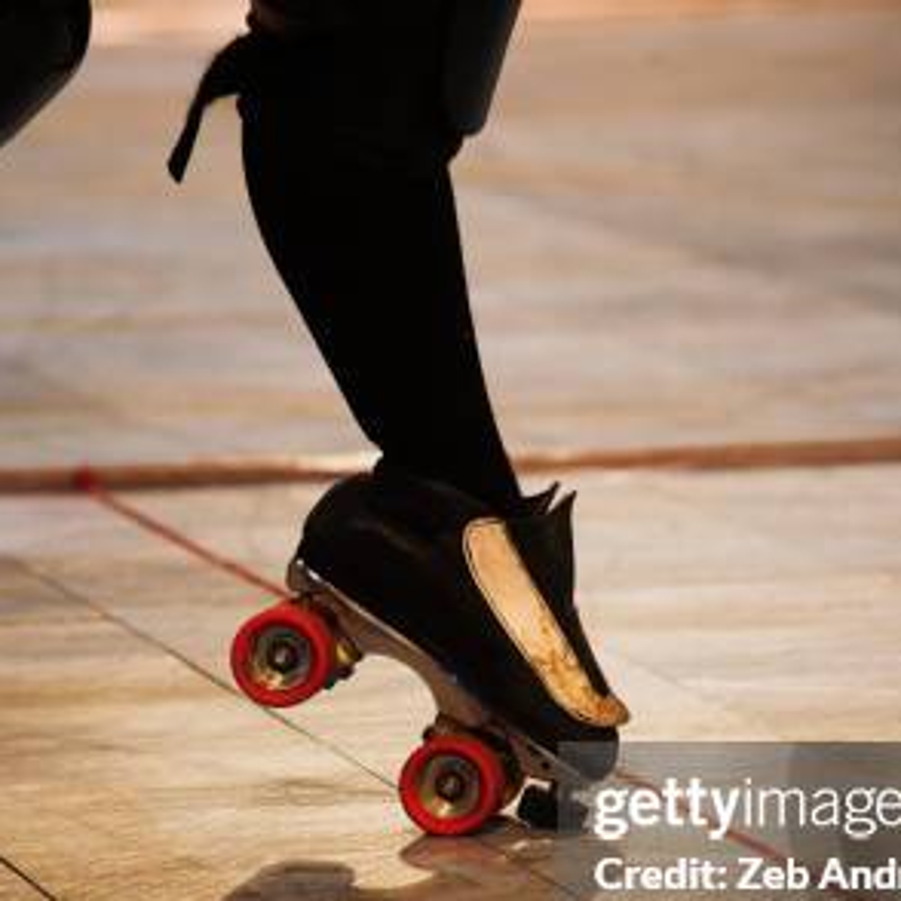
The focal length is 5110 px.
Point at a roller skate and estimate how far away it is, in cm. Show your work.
Pixel: (448, 638)
Edge pixels: (307, 519), (602, 776)
Size in the image = sqrt((602 - 307)^2 + (776 - 519)^2) = 391 px
Physical size: about 23.9 cm
Distance = focal length * physical size / size in the image = 5110 * 23.9 / 391 = 312.4 cm
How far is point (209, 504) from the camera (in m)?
4.12
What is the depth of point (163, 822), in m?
3.15
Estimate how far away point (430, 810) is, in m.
3.12
